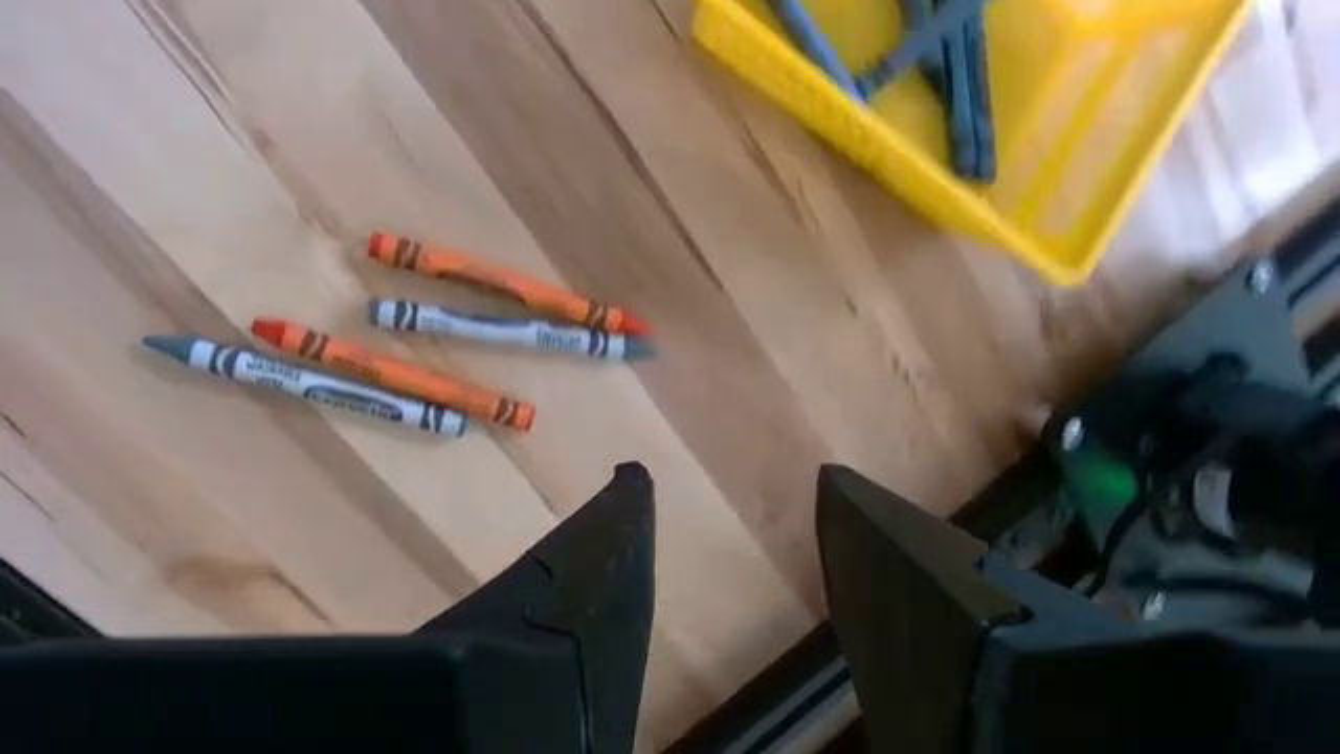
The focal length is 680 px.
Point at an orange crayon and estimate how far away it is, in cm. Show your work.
Location: (415, 380)
Endpoints: (252, 326), (532, 419)
Size in the image = sqrt((532 - 252)**2 + (419 - 326)**2) = 295 px
True size ~ 8.8 cm
Depth = focal length * true size / size in the image = 680 * 8.8 / 295 = 20.3 cm
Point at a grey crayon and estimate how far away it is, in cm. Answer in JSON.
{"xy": [235, 363], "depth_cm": 19.8}
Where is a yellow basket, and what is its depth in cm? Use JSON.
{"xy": [1100, 61], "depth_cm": 24.1}
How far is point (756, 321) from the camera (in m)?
0.25
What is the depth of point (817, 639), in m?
0.28
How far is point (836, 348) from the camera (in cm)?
26.1
